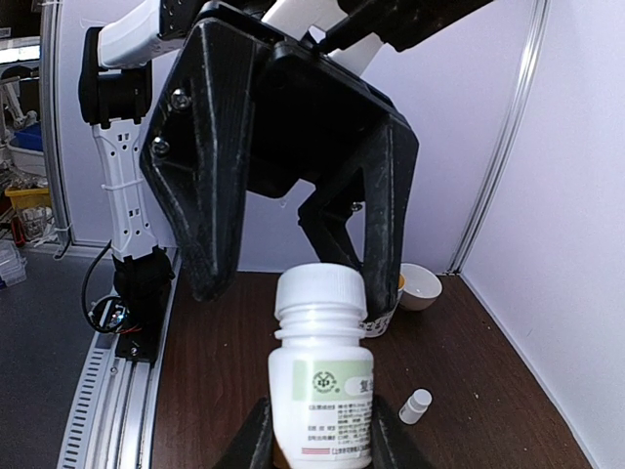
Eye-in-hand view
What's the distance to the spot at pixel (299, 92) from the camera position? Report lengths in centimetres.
Around 11.4 cm.
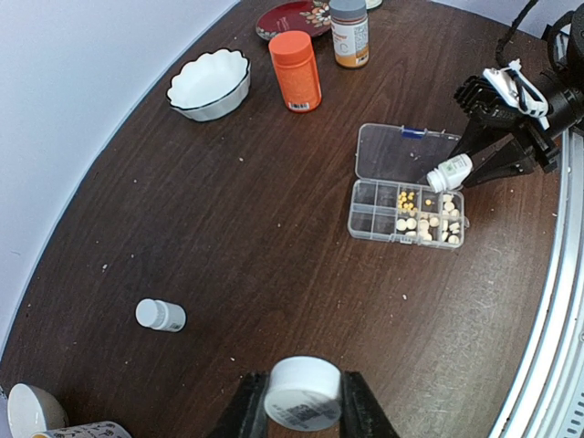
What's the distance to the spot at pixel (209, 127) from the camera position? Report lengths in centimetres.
Around 43.6 cm.
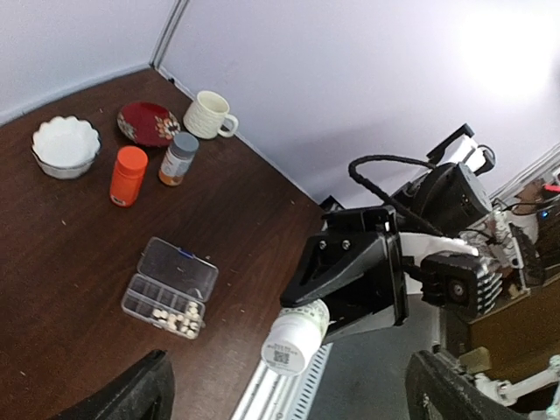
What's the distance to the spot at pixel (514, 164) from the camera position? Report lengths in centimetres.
Around 60.9 cm.
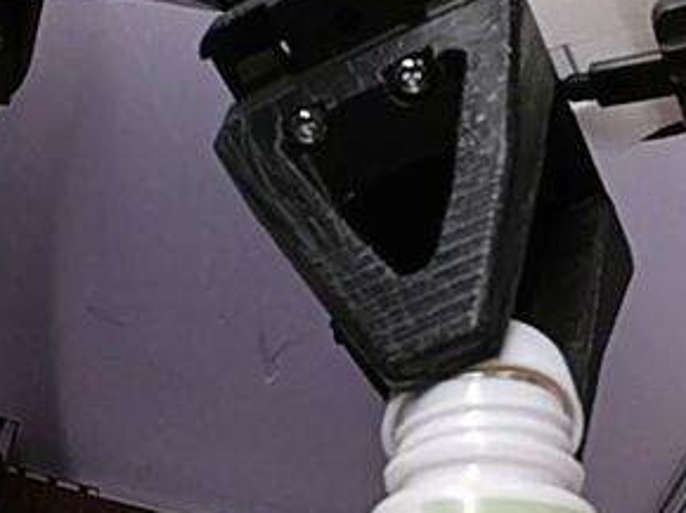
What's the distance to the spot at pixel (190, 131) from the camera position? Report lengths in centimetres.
Around 64.1 cm.
